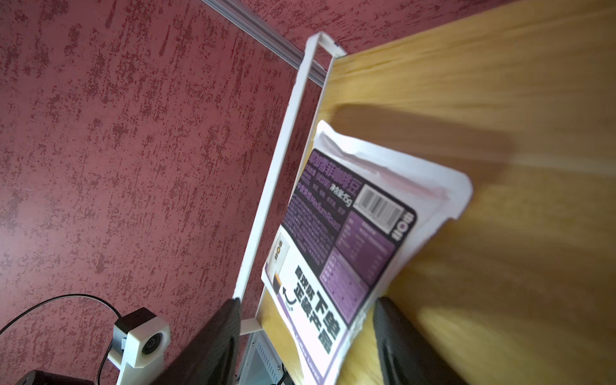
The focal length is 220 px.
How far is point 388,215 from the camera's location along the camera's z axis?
0.090 metres

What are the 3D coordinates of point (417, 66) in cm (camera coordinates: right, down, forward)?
(5.7, -5.7, 10.8)

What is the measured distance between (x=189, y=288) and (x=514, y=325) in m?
0.708

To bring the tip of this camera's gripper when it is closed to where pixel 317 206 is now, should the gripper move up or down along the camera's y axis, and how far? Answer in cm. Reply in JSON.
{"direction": "up", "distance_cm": 4.1}

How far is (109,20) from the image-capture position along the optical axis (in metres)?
0.409

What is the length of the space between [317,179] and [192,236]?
569 millimetres

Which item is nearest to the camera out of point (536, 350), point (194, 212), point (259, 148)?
point (536, 350)

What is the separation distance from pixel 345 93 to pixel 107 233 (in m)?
0.593

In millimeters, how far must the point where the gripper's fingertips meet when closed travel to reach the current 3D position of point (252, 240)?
68

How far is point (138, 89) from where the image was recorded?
45.5 centimetres

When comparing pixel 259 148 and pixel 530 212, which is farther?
pixel 259 148

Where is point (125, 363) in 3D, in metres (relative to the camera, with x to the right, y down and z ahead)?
(-0.174, 0.159, 0.210)

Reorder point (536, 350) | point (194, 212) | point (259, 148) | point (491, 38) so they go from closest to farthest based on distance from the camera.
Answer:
point (536, 350) < point (491, 38) < point (194, 212) < point (259, 148)

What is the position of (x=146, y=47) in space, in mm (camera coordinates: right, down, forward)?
(-328, -274, 448)

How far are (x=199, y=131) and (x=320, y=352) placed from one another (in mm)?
551

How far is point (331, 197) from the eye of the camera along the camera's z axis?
115 millimetres

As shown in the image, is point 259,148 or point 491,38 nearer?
point 491,38

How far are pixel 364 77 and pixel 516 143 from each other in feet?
0.285

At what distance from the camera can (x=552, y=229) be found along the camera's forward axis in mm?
63

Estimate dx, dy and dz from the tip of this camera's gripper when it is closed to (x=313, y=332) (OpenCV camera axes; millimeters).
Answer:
(4, 18, 14)

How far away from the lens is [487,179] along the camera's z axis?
3.04 inches

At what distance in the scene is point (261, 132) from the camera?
24.98 inches

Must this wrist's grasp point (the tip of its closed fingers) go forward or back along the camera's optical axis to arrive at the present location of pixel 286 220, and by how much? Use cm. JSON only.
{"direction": "forward", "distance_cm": 4.8}

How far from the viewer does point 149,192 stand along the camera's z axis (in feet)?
1.659

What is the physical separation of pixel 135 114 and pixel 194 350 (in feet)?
1.801

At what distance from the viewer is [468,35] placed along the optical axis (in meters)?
0.093
